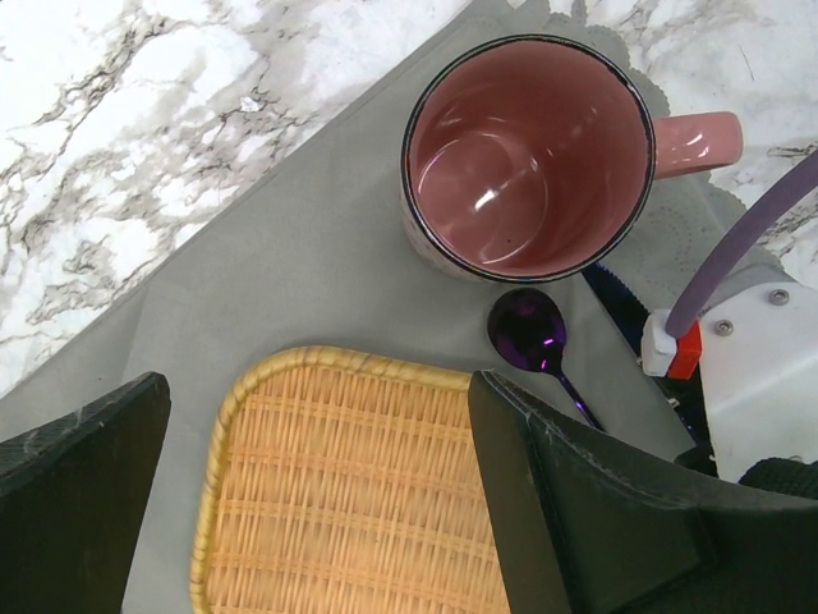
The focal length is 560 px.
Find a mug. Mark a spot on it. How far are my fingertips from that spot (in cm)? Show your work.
Where the fingertips would meet: pixel (320, 383), depth ≈ 14.9 cm
Mug: pixel (540, 150), depth ≈ 28.9 cm
Forward = object depth − fingertip depth = 28.9 − 14.9 = 14.0 cm
Right of the fingertips ≈ 10.8 cm
Down from the fingertips ≈ -10.4 cm
Straight-line distance = √(forward² + right² + down²) = √(14.0² + 10.8² + (-10.4)²) = 20.5 cm
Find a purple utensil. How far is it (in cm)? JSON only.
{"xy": [528, 335], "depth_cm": 29.0}
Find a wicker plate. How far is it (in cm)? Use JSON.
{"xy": [344, 527], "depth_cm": 32.2}
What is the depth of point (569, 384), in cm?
30.7
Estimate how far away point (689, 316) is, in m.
0.20
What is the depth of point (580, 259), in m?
0.20
